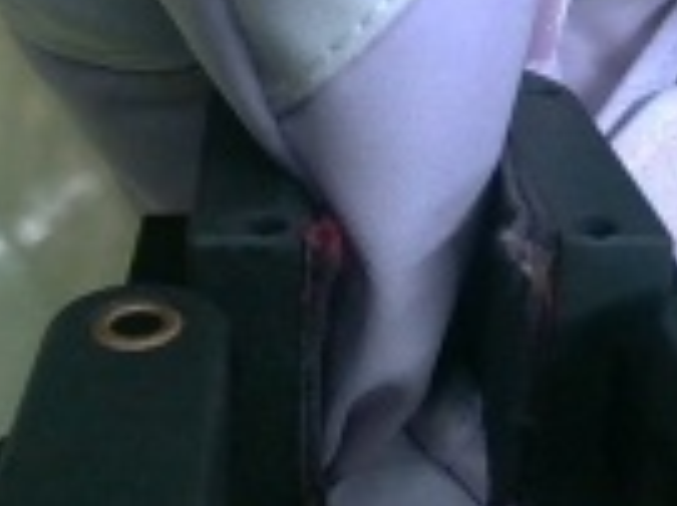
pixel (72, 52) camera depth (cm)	9.6
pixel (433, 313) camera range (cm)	8.8
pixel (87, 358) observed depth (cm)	6.8
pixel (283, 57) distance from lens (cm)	7.6
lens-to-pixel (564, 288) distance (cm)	7.4
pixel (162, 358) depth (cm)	6.8
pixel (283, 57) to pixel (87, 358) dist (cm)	2.5
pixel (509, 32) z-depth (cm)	8.3
